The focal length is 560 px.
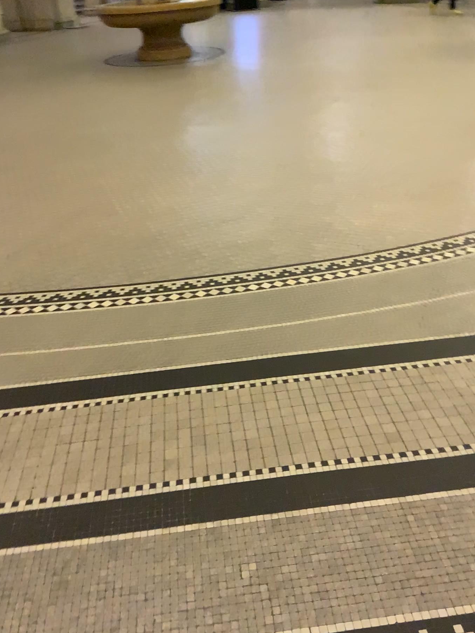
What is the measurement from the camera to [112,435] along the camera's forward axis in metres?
1.84

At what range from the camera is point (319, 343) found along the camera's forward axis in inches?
86.7

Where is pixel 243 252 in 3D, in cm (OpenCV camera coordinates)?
(3, -34, 293)

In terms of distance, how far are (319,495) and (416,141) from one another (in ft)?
11.7

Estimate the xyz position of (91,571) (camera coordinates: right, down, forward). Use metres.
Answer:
(-0.38, 0.66, 1.43)

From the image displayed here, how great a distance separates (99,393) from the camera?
6.62 feet

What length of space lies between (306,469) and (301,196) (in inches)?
87.6

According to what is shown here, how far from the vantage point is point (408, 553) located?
4.64 ft

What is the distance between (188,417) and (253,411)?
0.22 metres

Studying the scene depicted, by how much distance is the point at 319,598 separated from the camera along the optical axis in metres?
1.32

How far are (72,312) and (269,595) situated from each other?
63.2 inches

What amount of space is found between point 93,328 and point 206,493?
3.47 feet

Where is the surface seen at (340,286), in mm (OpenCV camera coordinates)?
(479, -142, 2586)

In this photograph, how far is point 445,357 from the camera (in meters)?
2.08

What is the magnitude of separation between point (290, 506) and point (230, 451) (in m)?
0.28

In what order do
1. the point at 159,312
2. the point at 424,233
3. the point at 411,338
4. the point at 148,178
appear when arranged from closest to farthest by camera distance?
1. the point at 411,338
2. the point at 159,312
3. the point at 424,233
4. the point at 148,178

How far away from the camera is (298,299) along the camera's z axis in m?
2.51

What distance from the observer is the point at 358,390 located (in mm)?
1961

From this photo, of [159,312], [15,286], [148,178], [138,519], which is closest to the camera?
[138,519]

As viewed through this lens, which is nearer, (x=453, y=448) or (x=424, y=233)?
(x=453, y=448)

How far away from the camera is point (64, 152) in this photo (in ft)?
15.4

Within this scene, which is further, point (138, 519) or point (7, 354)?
point (7, 354)
